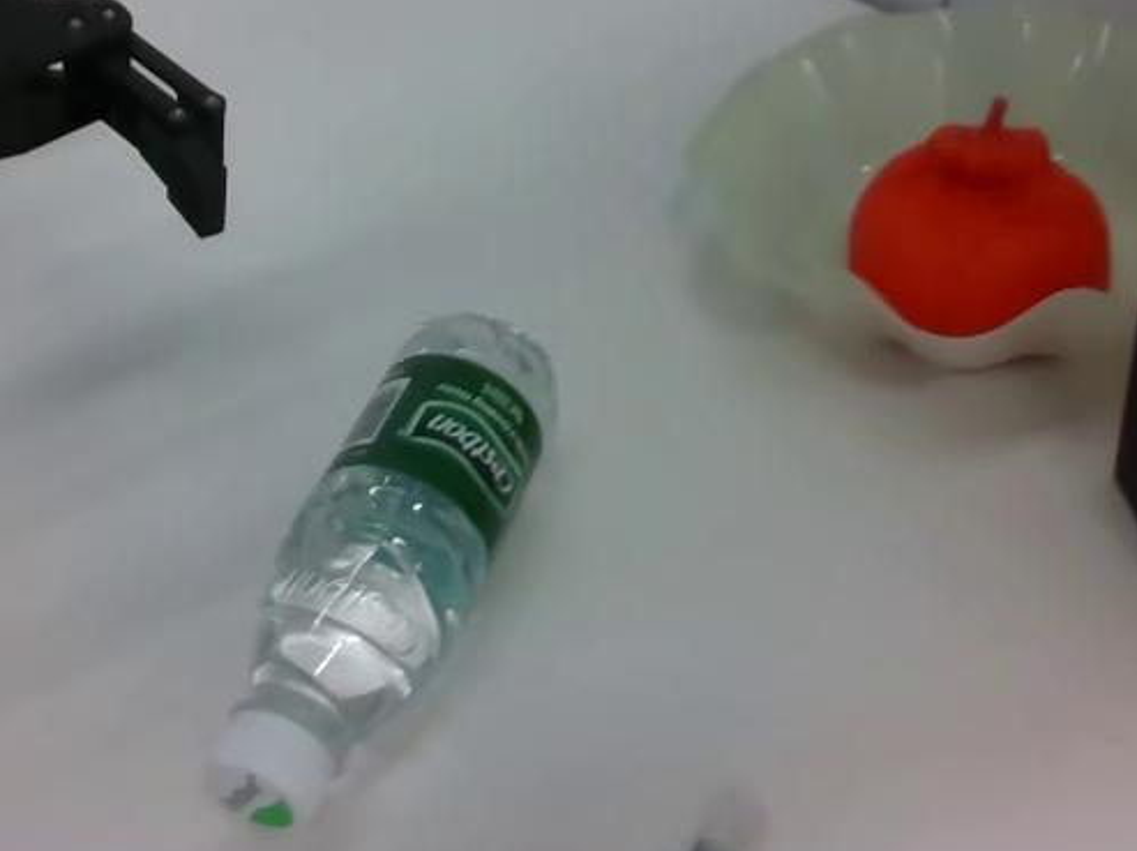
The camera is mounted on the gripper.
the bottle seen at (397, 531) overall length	17.4 centimeters
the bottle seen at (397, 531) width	5.8 centimeters
